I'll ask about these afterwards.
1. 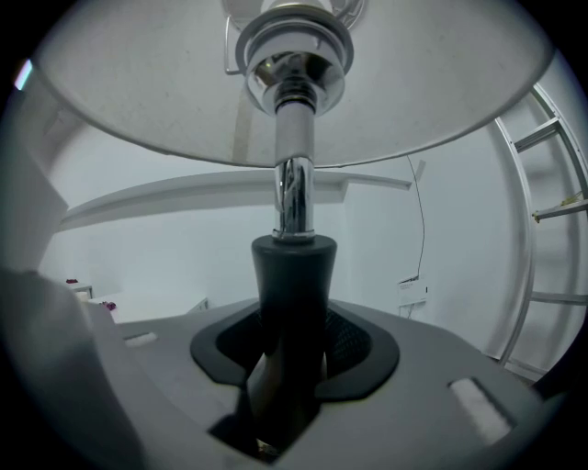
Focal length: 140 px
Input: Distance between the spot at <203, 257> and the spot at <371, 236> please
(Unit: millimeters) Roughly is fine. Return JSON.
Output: {"answer_mm": 1078}
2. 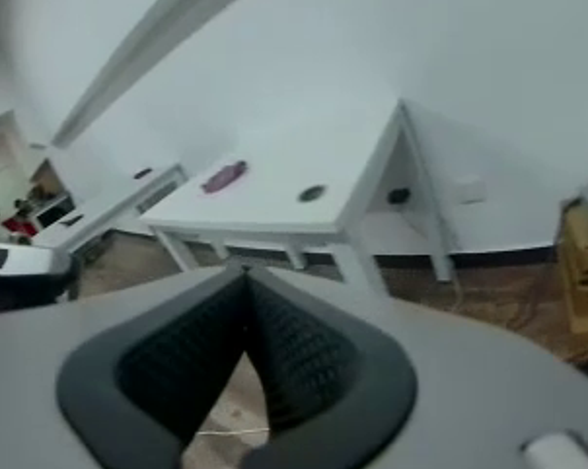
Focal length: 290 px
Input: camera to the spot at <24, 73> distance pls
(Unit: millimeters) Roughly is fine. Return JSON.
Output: {"answer_mm": 1945}
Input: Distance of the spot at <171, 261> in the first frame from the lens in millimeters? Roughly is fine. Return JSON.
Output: {"answer_mm": 676}
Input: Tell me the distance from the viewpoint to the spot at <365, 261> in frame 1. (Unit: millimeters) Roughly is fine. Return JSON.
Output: {"answer_mm": 856}
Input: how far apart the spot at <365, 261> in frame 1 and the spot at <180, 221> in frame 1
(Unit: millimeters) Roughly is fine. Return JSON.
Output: {"answer_mm": 1224}
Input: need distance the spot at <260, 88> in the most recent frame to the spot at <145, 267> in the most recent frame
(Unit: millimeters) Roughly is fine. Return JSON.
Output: {"answer_mm": 1990}
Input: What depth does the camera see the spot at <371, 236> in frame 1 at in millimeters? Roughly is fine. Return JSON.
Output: {"answer_mm": 874}
